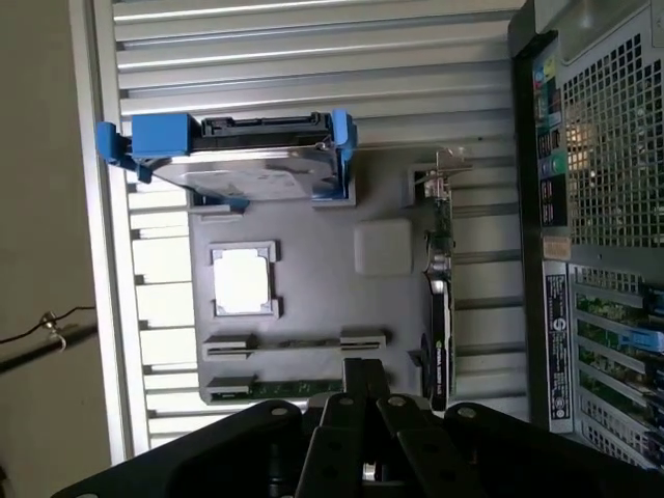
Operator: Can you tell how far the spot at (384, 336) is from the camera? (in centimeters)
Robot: 31.9 centimeters.
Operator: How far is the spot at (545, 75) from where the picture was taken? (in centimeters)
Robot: 30.1 centimeters.
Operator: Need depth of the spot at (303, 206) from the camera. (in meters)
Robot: 0.337 meters.
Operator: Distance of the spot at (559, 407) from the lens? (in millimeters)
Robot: 330 millimeters.
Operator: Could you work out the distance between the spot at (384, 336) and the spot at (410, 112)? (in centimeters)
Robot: 18.6 centimeters.
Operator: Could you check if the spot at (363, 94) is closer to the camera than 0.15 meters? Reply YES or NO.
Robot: NO.
